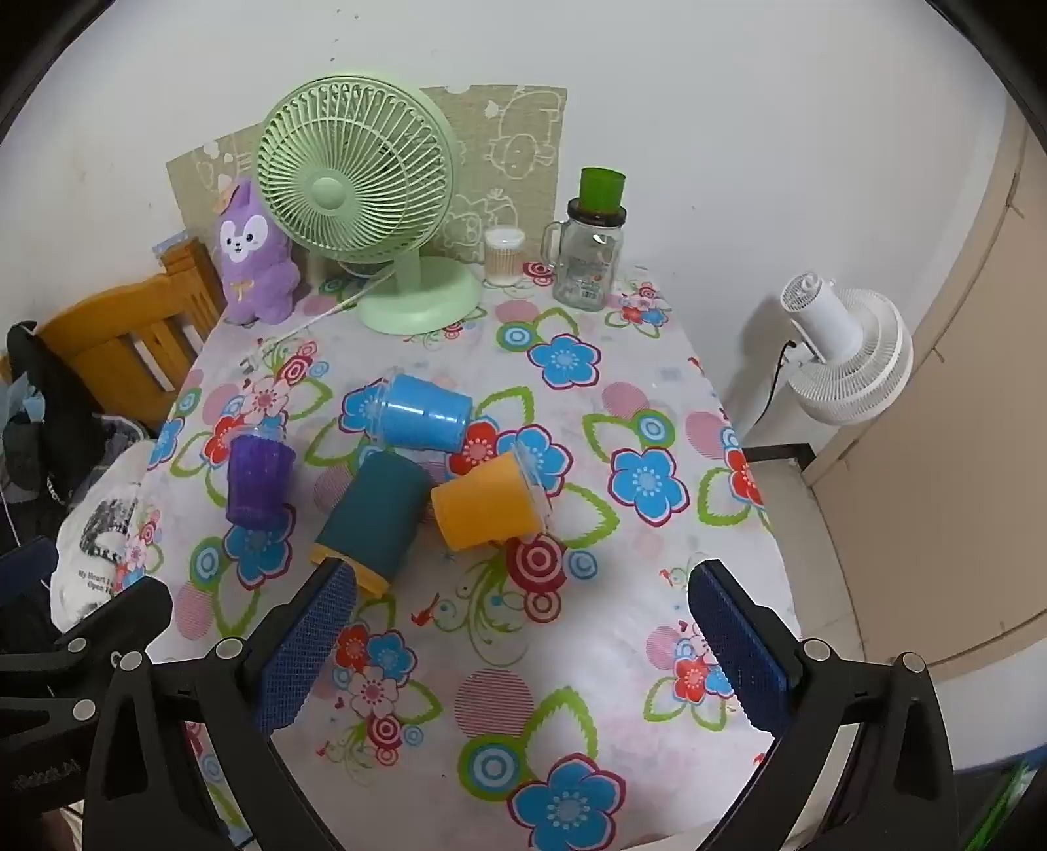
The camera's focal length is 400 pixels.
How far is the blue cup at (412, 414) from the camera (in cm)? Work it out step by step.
Actual span ≈ 8.0 cm
Opposite edges: (378, 403), (466, 432)
Apparent span = √((466 - 378)² + (432 - 403)²) = 93 px
Distance from the camera = focal length × actual span / apparent span = 400 × 8.0 / 93 = 34.4 cm
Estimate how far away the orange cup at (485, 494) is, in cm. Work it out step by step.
Actual span ≈ 6.2 cm
Opposite edges: (474, 466), (504, 542)
Apparent span = √((504 - 474)² + (542 - 466)²) = 82 px
Distance from the camera = focal length × actual span / apparent span = 400 × 6.2 / 82 = 30.2 cm
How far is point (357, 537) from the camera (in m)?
0.269
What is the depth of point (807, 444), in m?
1.226
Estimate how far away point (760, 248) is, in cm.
57.9
